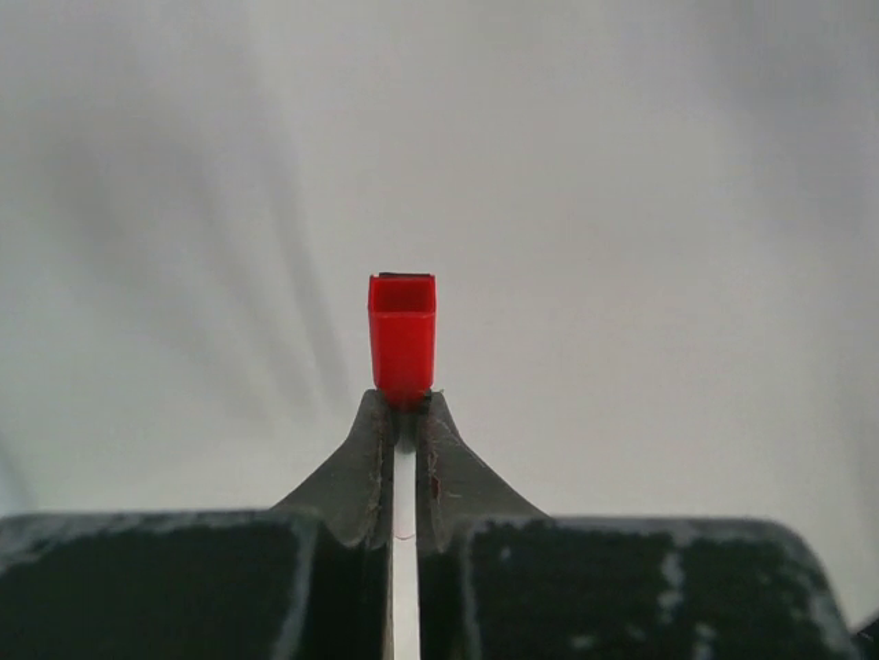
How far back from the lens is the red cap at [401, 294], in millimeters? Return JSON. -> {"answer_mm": 115}
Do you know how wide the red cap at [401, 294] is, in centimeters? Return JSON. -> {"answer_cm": 1.2}
